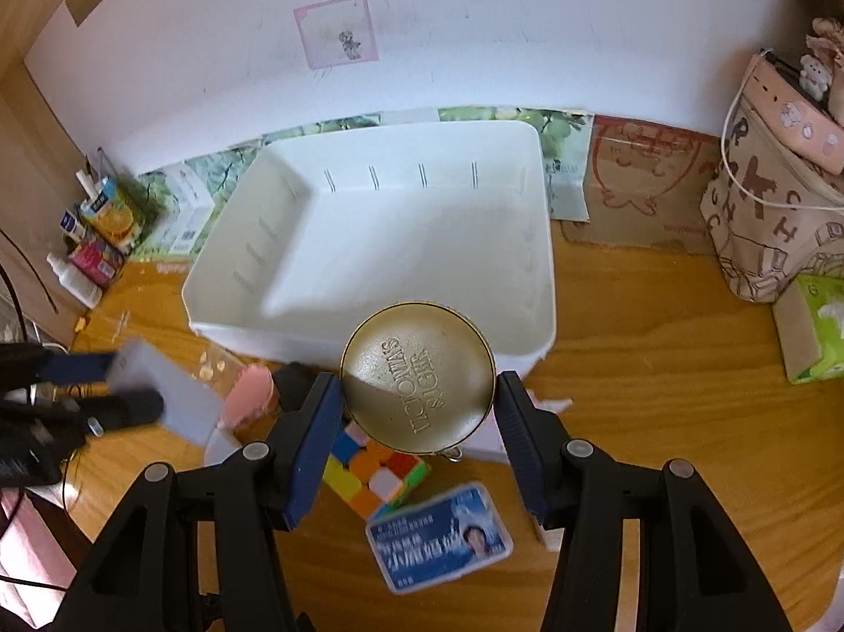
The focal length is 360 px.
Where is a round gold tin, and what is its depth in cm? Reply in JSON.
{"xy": [418, 378], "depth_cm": 11.3}
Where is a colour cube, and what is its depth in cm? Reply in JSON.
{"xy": [376, 476], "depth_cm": 20.8}
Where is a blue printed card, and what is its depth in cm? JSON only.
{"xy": [440, 540], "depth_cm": 19.5}
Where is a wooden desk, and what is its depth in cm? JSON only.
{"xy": [675, 389], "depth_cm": 24.4}
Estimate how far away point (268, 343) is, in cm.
26.7
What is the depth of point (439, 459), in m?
0.257
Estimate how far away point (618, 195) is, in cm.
35.9
